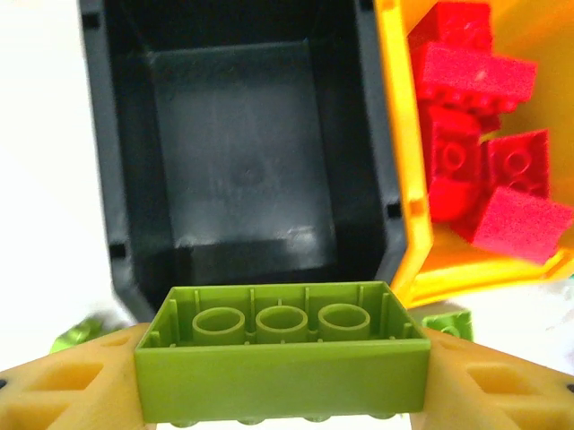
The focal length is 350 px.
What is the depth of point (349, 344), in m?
0.07
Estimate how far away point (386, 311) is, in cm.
9.3
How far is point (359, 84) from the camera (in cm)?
15.2
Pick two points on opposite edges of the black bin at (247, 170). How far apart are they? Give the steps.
Physical size: about 11.7 cm
Edges: (100, 162), (388, 123)
Size in the image = sqrt((388 - 100)^2 + (162 - 123)^2) = 291 px
